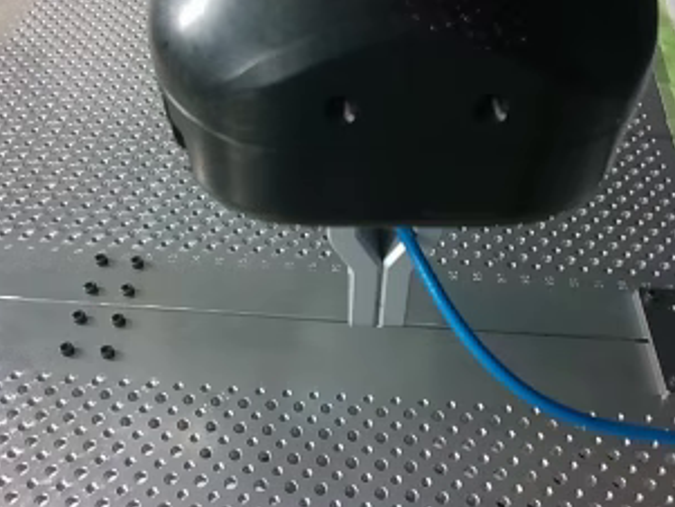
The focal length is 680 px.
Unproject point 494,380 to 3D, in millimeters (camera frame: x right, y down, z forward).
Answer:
(118, 95, 509)

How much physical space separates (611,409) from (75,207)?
47.7cm

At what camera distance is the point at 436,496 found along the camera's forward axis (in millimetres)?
446

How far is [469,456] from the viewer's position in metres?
0.466

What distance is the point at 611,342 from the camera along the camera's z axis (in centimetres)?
53.6

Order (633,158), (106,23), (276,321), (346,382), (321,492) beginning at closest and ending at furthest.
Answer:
1. (321,492)
2. (346,382)
3. (276,321)
4. (633,158)
5. (106,23)

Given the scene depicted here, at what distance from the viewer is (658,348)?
52.8 cm

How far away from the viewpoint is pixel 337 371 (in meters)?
0.508

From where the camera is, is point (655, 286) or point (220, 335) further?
point (655, 286)

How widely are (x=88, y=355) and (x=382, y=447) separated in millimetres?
230

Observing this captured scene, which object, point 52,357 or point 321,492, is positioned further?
point 52,357

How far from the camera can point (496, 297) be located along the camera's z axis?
56.2cm

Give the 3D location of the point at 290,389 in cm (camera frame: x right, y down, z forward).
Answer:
(-3.5, 10.0, 49.6)

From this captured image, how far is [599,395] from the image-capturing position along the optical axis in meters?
0.503

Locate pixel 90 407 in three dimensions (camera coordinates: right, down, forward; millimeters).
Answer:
(-177, 110, 485)

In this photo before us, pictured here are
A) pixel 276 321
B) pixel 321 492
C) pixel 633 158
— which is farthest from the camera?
pixel 633 158

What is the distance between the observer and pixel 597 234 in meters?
0.613

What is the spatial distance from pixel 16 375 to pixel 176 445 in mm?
137

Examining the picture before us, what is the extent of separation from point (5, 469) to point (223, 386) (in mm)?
152

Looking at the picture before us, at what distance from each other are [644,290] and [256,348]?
32.1cm

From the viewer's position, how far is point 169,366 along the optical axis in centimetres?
50.5

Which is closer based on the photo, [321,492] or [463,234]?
[321,492]

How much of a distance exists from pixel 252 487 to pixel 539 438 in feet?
0.663
